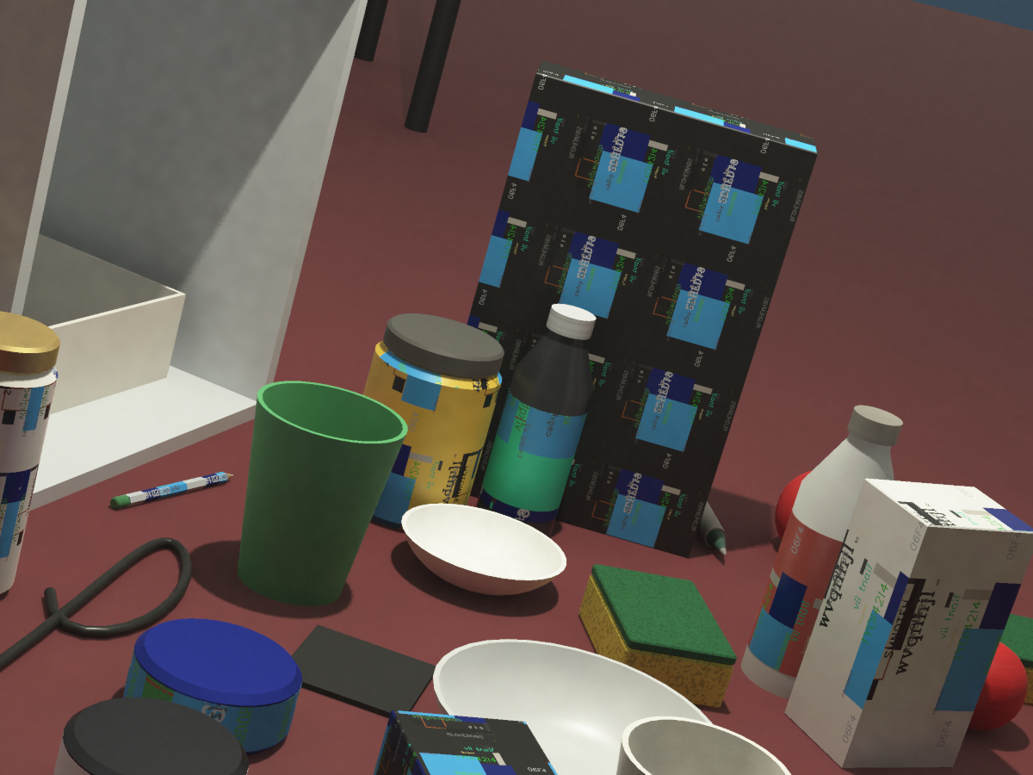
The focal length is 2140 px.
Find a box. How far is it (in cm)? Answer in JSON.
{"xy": [909, 624], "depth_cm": 119.7}
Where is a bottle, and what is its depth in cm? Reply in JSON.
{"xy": [541, 423], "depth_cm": 138.6}
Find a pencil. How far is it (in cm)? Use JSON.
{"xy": [169, 490], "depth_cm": 132.2}
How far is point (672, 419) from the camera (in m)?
1.438
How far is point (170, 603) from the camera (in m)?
1.175
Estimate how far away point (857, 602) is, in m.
1.218
